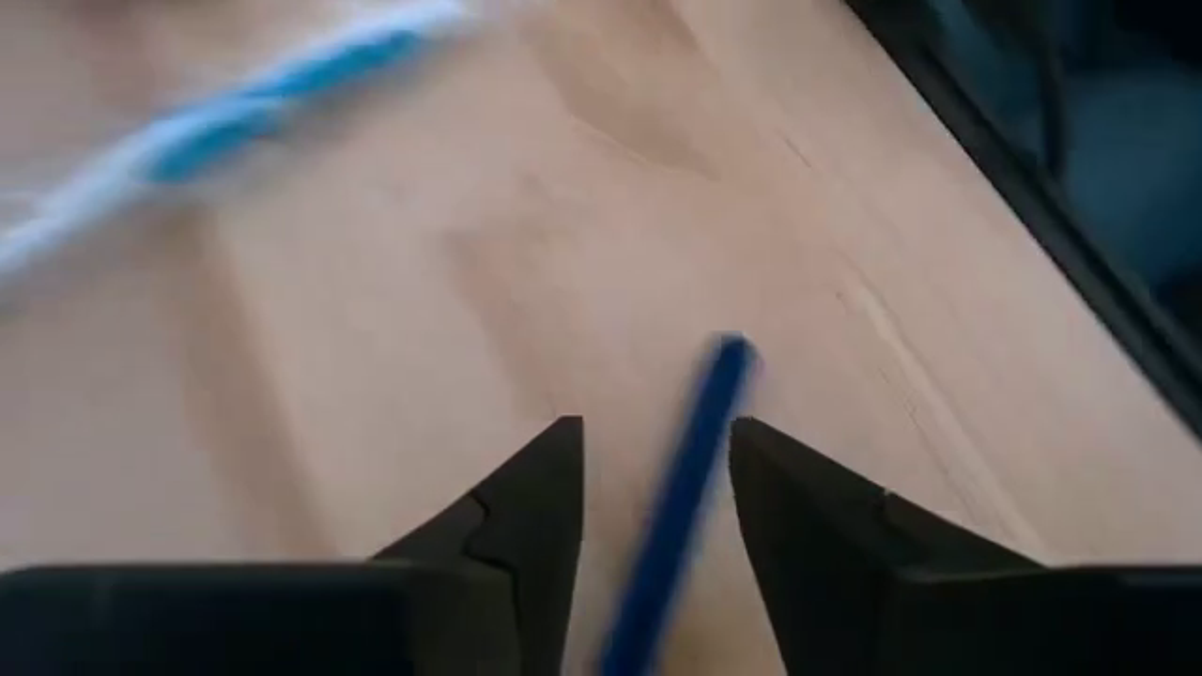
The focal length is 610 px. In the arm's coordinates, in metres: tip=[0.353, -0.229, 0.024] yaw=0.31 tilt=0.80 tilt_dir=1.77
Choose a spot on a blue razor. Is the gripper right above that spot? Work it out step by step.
Blue razor: at (678, 491)
Spot straight below the gripper: (638, 482)
Gap right in the picture ≈ 0.008 m
Gap up in the picture ≈ -0.001 m
Picture right, in the arm's axes = (cos(yaw), sin(yaw)) = (cos(0.31), sin(0.31)) = (0.952, 0.305)
Picture up, in the arm's axes = (-sin(yaw), cos(yaw)) = (-0.305, 0.952)
Move = gap right * picture right + gap up * picture up = 0.008 * (0.952, 0.305) + (-0.001) * (-0.305, 0.952) = (0.008, 0.001) m
Goal = tip + move = (0.353, -0.229) + (0.008, 0.001) = (0.361, -0.228) m
Distance to move = sqrt(0.008^2 + 0.001^2) = 0.008 m
Lined up (within 0.02 m)? 0.008 < 0.02, so yes
